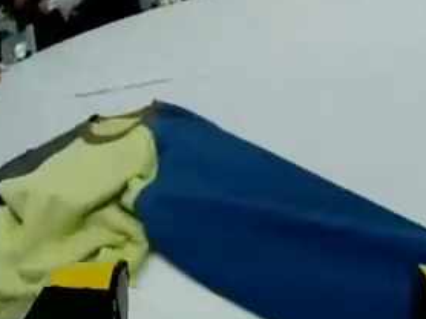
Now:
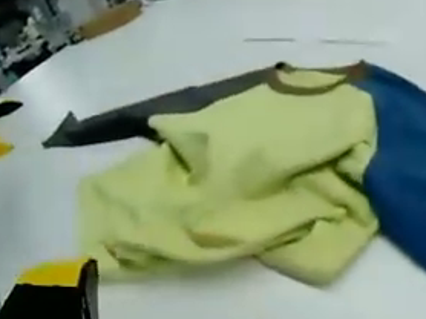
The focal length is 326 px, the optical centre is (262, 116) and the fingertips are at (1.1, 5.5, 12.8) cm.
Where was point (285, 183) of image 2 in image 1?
[81, 221]
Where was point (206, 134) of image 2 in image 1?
[26, 191]
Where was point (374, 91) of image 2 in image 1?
[159, 127]
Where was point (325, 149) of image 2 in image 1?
[107, 187]
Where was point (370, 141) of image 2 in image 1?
[145, 174]
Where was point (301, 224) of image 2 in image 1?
[90, 253]
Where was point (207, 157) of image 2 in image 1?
[27, 210]
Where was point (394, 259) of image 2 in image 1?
[167, 271]
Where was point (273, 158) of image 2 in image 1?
[65, 202]
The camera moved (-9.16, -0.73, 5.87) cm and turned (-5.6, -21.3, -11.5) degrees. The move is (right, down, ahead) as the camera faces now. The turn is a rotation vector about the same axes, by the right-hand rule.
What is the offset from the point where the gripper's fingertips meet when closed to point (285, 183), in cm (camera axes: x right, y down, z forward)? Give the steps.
Match in image 1: (81, 221)
Lens distortion: too large to triangulate
Estimated depth ≈ 24.6 cm
Right of the camera = (x - centre x) · depth / focal length = (285 - 262) · 24.6 / 326 = 1.7 cm
Down from the camera = (y - centre y) · depth / focal length = (183 - 116) · 24.6 / 326 = 5.1 cm
Offset = (right, down, depth) - fingertips = (1.7, 5.1, 24.6) - (1.1, 5.5, 12.8) = (0.6, -0.4, 11.8) cm
Would the fingertips close on that exact spot? no
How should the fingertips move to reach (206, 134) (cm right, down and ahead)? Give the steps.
Match in image 1: (26, 191)
Lens distortion: too large to triangulate
Estimated depth ≈ 30.3 cm
Right of the camera = (x - centre x) · depth / focal length = (206 - 262) · 30.3 / 326 = -5.2 cm
Down from the camera = (y - centre y) · depth / focal length = (134 - 116) · 30.3 / 326 = 1.7 cm
Offset = (right, down, depth) - fingertips = (-5.2, 1.7, 30.3) - (1.1, 5.5, 12.8) = (-6.3, -3.8, 17.5) cm
Would the fingertips close on that exact spot? no
